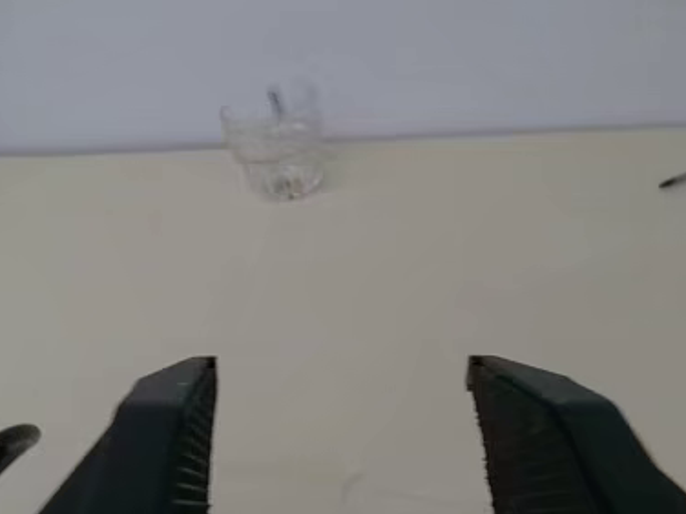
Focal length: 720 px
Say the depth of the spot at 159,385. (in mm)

81

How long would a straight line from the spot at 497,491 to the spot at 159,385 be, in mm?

46

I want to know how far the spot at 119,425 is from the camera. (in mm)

70

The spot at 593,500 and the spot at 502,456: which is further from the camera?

spot at 502,456

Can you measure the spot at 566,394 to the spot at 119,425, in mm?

49

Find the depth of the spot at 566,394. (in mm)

82

